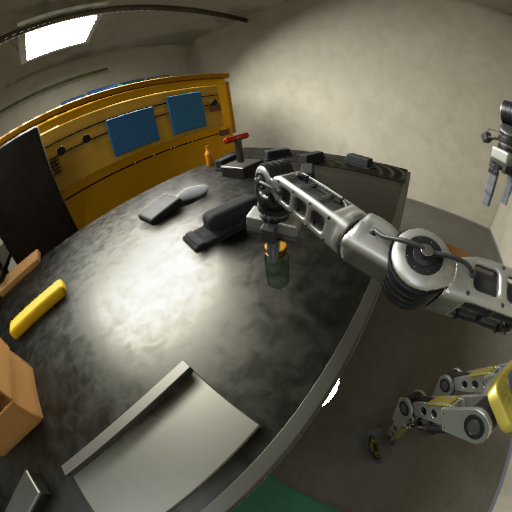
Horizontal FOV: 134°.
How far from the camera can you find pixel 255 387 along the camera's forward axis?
430 mm

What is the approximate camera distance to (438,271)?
17.6 cm

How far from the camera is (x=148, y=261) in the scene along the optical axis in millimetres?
849

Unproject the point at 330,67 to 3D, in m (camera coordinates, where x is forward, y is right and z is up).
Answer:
(2.366, 1.151, 2.913)

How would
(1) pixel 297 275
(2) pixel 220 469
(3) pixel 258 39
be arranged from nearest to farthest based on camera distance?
(2) pixel 220 469
(1) pixel 297 275
(3) pixel 258 39

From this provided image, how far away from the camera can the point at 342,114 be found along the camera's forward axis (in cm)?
278.3

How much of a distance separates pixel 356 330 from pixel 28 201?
2246 millimetres

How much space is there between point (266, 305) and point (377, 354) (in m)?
1.097

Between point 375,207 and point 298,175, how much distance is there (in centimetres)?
84.3

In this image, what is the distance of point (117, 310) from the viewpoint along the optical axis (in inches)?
25.49

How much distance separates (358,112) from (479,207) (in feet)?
7.881

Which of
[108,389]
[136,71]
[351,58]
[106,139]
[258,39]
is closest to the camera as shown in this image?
[108,389]

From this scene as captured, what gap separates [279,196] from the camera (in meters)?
0.359

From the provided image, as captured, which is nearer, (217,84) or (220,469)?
(220,469)

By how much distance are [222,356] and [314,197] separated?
0.422m

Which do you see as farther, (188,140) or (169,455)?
(188,140)

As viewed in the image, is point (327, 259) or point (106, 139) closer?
point (327, 259)

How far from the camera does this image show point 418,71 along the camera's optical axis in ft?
5.279

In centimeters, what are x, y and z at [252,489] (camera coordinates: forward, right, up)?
(24.7, -0.7, -44.6)

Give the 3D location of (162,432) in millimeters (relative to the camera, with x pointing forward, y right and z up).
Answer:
(333, -201, -379)

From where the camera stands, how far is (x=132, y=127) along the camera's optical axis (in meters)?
1.857

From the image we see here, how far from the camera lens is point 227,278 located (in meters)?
0.719

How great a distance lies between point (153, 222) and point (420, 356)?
74.02 inches
